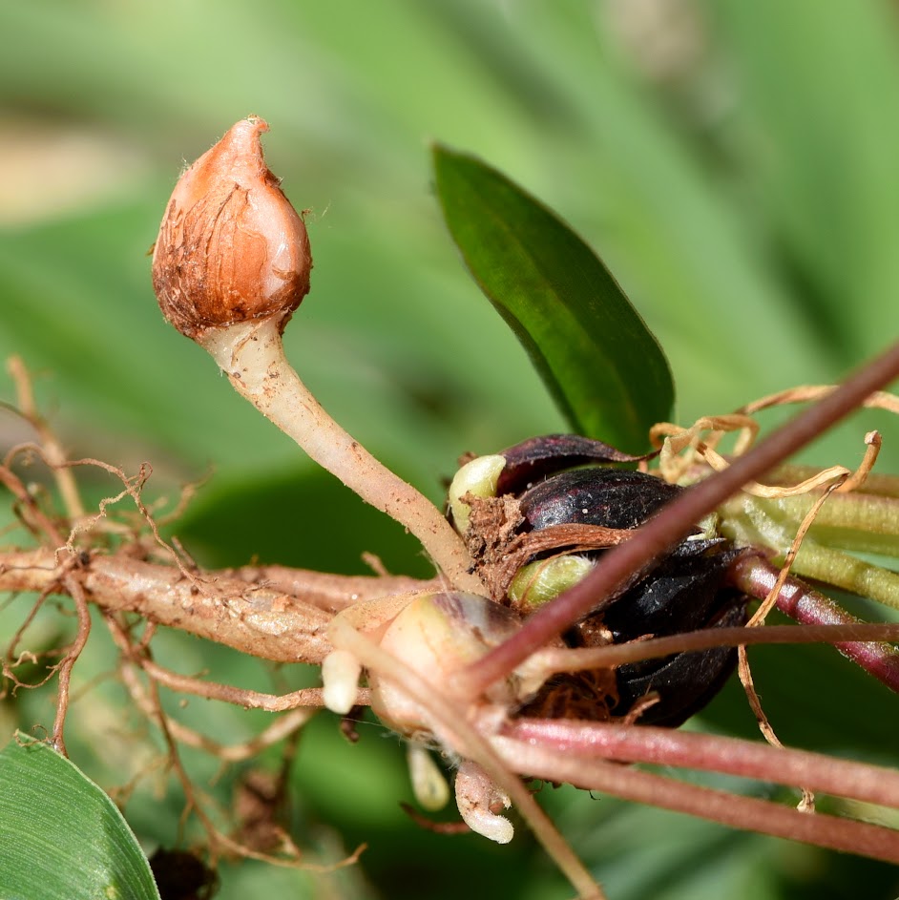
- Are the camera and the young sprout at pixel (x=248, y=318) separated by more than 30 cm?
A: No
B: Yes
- A: No
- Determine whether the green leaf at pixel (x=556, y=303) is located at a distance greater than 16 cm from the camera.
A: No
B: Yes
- A: No
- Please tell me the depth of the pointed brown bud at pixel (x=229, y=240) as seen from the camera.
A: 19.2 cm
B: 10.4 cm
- B: 10.4 cm
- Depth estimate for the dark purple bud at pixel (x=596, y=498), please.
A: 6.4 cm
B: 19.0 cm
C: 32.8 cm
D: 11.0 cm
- D: 11.0 cm
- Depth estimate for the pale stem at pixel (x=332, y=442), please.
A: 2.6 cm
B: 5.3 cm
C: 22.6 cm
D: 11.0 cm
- D: 11.0 cm
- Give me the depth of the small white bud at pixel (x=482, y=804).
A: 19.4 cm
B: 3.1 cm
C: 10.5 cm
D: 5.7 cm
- C: 10.5 cm
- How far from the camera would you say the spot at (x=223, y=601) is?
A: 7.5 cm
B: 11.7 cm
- B: 11.7 cm
